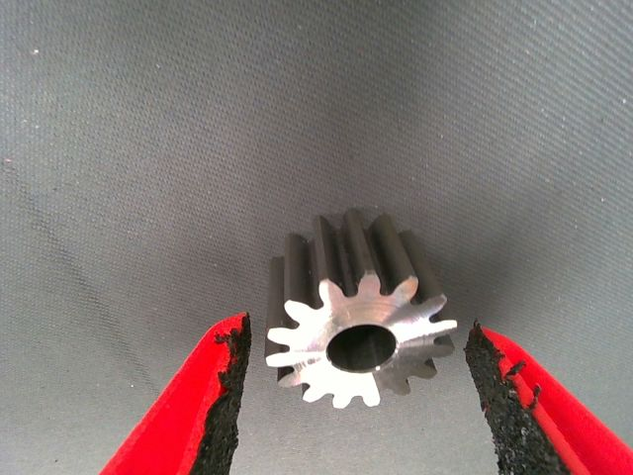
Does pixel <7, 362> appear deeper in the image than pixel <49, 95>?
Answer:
Yes
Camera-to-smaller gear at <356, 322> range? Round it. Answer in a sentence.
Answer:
The smaller gear at <356, 322> is at a depth of 3in.
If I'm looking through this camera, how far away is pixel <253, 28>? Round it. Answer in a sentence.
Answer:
Along the camera's viewing axis, pixel <253, 28> is 3in out.
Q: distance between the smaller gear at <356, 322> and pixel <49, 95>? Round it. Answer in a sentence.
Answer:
Between the smaller gear at <356, 322> and pixel <49, 95>, the distance is 3in.
